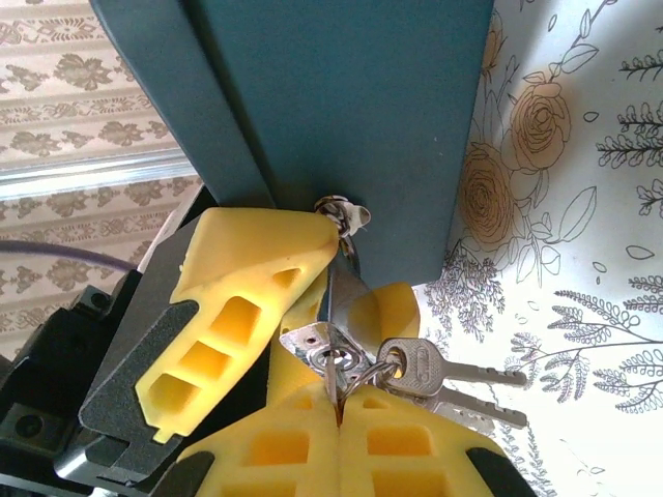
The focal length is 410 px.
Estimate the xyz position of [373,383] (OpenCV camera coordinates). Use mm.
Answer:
(9, 32, 97)

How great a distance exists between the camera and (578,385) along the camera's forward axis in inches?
4.95

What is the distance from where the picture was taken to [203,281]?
8.8 centimetres

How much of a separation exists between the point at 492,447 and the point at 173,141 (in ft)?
2.573

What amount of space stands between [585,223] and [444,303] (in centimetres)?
10.8

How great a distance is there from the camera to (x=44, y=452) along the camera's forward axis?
102 mm

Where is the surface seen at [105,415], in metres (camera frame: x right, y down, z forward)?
(-0.052, 0.038, 0.091)

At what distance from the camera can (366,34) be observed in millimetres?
85

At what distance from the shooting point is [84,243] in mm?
719

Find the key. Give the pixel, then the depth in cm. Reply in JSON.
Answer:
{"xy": [332, 376], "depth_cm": 9.0}

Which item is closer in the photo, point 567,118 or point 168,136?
point 567,118

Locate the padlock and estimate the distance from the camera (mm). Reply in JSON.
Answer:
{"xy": [338, 333], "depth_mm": 96}

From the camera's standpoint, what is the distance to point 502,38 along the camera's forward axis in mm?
133

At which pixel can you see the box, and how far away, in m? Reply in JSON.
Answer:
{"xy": [353, 103], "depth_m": 0.098}

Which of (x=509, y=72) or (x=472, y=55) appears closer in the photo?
(x=472, y=55)

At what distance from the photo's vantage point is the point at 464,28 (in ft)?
0.293

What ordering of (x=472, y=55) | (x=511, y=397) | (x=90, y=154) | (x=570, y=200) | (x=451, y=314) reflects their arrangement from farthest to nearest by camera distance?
(x=90, y=154), (x=451, y=314), (x=511, y=397), (x=570, y=200), (x=472, y=55)

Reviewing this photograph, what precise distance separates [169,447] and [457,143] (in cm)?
11.3

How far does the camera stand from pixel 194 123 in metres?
0.091

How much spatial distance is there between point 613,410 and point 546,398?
30 mm
